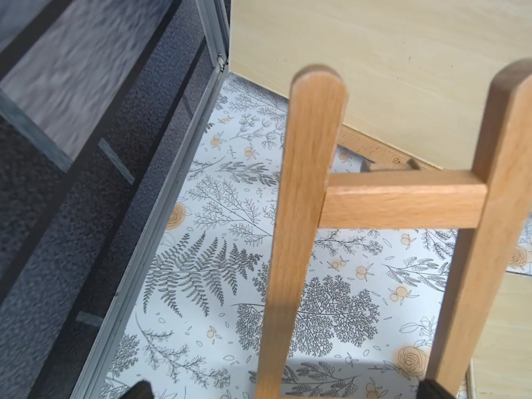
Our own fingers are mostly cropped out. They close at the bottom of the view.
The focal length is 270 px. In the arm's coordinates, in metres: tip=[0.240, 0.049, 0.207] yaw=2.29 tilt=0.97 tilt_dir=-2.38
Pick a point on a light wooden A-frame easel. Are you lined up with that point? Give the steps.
Light wooden A-frame easel: at (479, 200)
Going straight down, the gripper lands at: (294, 392)
Offset right in the picture ~ 0.076 m
Offset up in the picture ~ 0.060 m
Picture right, in the arm's axes = (cos(yaw), sin(yaw)) = (cos(2.29), sin(2.29)) = (-0.659, 0.752)
Picture up, in the arm's axes = (-sin(yaw), cos(yaw)) = (-0.752, -0.659)
Move = offset right * picture right + offset up * picture up = 0.076 * (-0.659, 0.752) + 0.060 * (-0.752, -0.659) = (-0.095, 0.018) m
New position = tip + move = (0.240, 0.049) + (-0.095, 0.018) = (0.145, 0.067) m
Length of the move = sqrt((-0.095)**2 + 0.018**2) = 0.097 m
Lined up (within 0.02 m)? 0.097 >= 0.02, so no
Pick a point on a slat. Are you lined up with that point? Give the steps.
Slat: at (420, 198)
Going straight down, the gripper lands at: (294, 392)
Offset right in the picture ~ 0.054 m
Offset up in the picture ~ 0.060 m
Picture right, in the arm's axes = (cos(yaw), sin(yaw)) = (cos(2.29), sin(2.29)) = (-0.659, 0.752)
Picture up, in the arm's axes = (-sin(yaw), cos(yaw)) = (-0.752, -0.659)
Move = offset right * picture right + offset up * picture up = 0.054 * (-0.659, 0.752) + 0.060 * (-0.752, -0.659) = (-0.081, 0.001) m
New position = tip + move = (0.240, 0.049) + (-0.081, 0.001) = (0.159, 0.050) m
Length of the move = sqrt((-0.081)**2 + 0.001**2) = 0.081 m
Lined up (within 0.02 m)? 0.081 >= 0.02, so no
